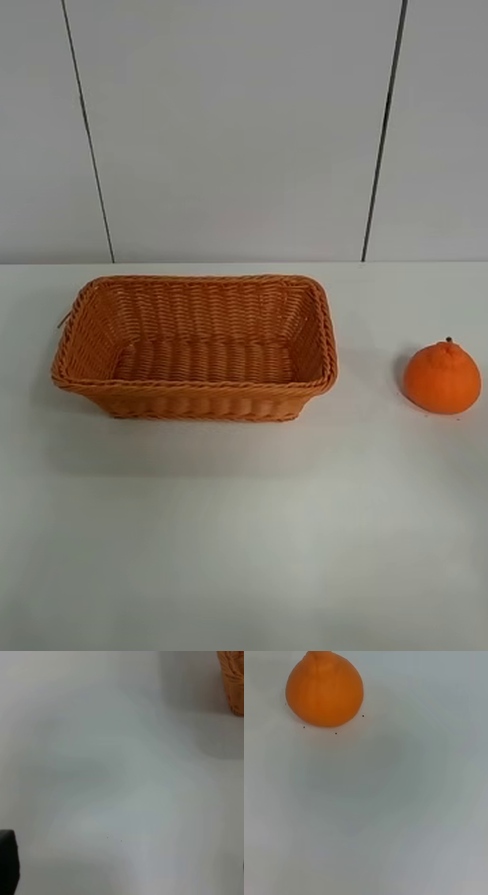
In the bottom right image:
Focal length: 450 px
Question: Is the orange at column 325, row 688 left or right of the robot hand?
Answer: left

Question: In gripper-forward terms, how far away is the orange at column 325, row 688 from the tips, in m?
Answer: 0.328

